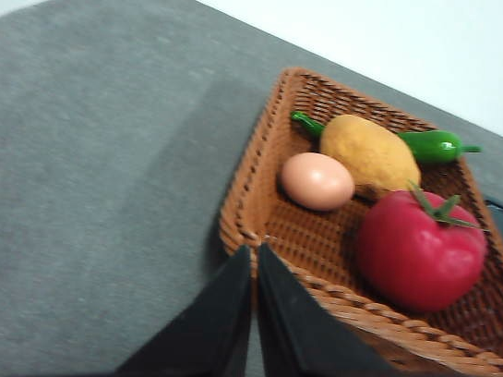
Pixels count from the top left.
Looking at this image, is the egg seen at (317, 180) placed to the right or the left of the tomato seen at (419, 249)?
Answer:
left
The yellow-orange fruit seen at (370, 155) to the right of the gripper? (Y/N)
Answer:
Y
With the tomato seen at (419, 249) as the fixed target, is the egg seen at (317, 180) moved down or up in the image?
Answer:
down
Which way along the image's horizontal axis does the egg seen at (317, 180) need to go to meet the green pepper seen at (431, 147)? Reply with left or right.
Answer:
right
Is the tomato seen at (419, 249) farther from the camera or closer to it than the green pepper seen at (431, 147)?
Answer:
closer
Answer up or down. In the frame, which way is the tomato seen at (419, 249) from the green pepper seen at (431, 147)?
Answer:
down
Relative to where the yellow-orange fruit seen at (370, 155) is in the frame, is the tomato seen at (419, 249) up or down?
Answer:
down
